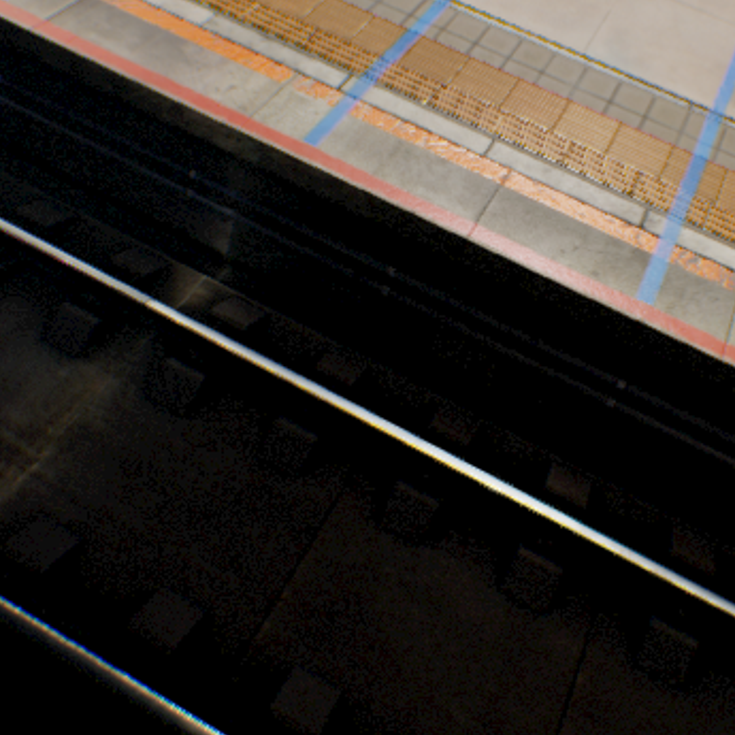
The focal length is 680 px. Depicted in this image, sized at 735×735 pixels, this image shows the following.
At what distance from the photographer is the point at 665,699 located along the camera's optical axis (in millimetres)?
4738

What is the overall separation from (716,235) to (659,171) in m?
0.74

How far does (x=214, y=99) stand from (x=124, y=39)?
1037 millimetres

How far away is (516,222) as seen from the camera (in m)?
4.98

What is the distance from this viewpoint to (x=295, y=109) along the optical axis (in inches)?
215

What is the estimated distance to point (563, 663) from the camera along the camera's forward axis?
485cm

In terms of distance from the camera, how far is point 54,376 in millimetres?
5761

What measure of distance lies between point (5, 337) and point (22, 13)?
8.81 ft

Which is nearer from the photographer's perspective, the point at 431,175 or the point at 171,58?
the point at 431,175

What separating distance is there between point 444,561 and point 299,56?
426 centimetres

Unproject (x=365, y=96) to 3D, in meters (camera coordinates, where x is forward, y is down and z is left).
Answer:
(5.53, -2.29, 0.01)

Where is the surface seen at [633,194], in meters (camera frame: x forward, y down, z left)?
(5.10, -1.40, -2.16)

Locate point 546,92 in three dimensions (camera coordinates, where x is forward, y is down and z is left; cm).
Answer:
(563, -247, -160)

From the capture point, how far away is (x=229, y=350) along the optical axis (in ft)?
17.9

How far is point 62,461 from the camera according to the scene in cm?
547

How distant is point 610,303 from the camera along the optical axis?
4670 mm

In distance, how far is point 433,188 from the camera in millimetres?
5115

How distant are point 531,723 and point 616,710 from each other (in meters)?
0.58

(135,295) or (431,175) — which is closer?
(431,175)

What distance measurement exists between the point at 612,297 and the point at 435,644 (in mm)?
2649
